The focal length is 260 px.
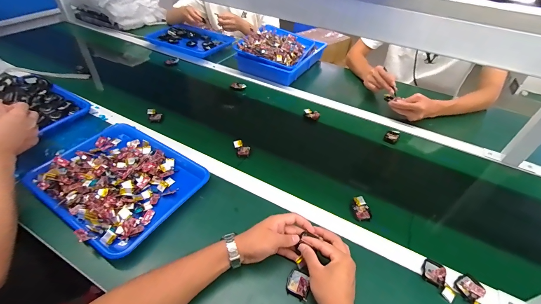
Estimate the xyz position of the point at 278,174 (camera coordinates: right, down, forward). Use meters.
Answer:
(0.025, 0.073, 0.861)

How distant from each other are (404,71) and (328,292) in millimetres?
925

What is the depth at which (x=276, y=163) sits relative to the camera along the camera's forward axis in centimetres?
85.5

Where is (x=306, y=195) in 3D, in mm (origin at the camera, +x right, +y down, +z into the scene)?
(119, 142, 864)

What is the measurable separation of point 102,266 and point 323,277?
413 millimetres

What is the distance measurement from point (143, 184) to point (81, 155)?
0.18 metres

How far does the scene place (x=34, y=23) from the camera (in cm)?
156.5

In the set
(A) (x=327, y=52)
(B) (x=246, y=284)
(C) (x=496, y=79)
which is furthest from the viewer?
(A) (x=327, y=52)

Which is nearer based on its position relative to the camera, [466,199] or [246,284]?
[246,284]

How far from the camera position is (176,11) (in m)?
1.15

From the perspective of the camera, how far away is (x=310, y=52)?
1005 mm

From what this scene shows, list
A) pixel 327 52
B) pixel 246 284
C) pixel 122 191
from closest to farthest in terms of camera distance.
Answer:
pixel 246 284 → pixel 122 191 → pixel 327 52

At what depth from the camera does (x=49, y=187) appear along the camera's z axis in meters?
0.54

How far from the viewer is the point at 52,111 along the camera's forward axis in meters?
0.71

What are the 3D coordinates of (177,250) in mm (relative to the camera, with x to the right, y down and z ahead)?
(-183, 194, 517)

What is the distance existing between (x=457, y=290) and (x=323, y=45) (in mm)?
908

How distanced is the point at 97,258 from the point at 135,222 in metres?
0.10

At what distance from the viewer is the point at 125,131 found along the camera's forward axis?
2.240 feet

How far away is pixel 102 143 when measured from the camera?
0.66 m

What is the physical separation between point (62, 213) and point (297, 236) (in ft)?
1.46

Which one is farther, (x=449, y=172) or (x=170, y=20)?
(x=170, y=20)

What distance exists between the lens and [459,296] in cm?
44.3

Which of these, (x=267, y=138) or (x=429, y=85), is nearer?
(x=267, y=138)
